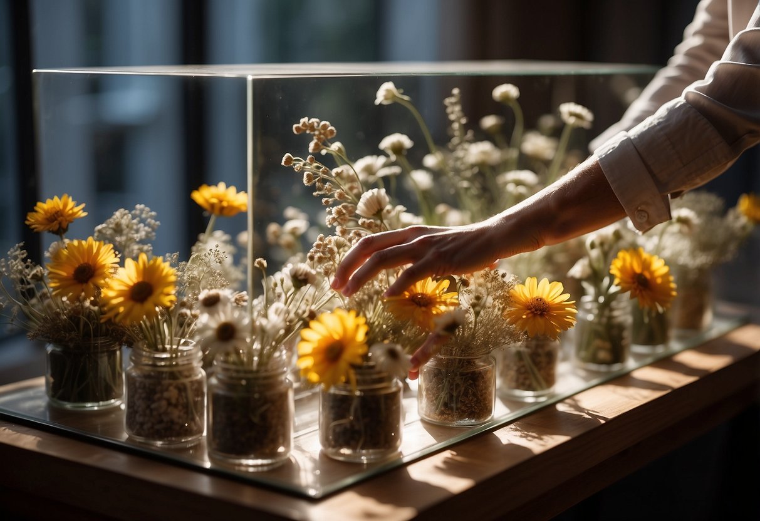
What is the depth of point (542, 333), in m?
1.10
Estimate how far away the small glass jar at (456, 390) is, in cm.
105.2
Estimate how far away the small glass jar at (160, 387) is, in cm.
96.1
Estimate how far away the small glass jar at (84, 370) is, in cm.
108.9
